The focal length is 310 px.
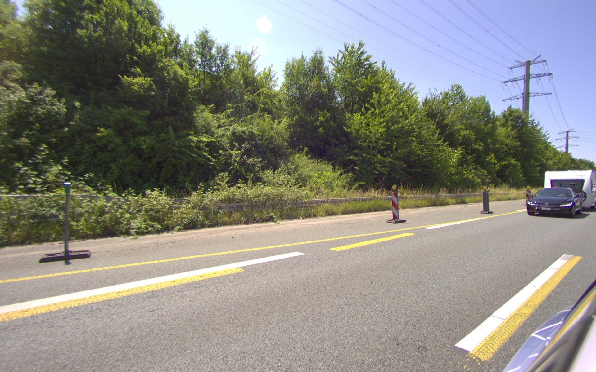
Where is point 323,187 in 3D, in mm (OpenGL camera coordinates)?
(1794, -297, -18718)

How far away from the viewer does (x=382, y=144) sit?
2578 centimetres

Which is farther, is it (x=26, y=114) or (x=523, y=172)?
(x=523, y=172)

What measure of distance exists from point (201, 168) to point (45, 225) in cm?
715

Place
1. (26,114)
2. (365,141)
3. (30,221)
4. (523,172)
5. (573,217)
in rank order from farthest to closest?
(523,172)
(365,141)
(573,217)
(26,114)
(30,221)

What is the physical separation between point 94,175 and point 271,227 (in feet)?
23.3

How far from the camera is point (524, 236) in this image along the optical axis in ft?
29.1

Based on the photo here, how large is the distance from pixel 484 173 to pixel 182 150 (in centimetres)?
3720

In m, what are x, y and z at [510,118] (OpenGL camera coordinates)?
(43.13, 12.19, -61.32)

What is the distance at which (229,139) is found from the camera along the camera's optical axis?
54.9ft

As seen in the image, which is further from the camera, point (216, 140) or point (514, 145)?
point (514, 145)

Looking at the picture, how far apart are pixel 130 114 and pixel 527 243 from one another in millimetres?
14646

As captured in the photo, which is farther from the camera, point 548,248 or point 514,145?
point 514,145

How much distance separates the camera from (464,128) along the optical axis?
43654 mm

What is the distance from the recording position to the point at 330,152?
79.4ft

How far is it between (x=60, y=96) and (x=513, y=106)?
71.9m

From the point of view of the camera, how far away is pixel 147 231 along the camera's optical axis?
928 cm

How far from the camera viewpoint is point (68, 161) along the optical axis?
1171 cm

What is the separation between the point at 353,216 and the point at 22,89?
14.2 m

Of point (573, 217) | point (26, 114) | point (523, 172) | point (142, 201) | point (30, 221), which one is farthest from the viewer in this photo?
point (523, 172)

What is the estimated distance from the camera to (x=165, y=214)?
10.1 metres

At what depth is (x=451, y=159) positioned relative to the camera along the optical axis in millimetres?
31578

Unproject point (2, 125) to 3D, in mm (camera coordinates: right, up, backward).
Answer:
(-10344, 1963, -10922)
